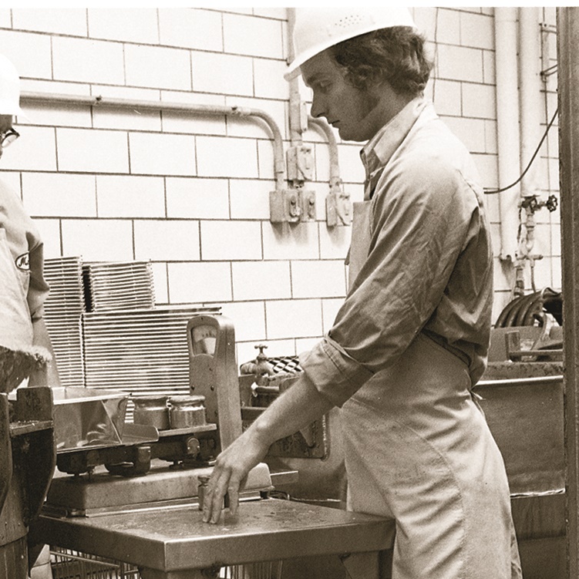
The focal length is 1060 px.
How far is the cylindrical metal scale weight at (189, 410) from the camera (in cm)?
235.5
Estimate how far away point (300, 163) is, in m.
4.746
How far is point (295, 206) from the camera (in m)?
4.742
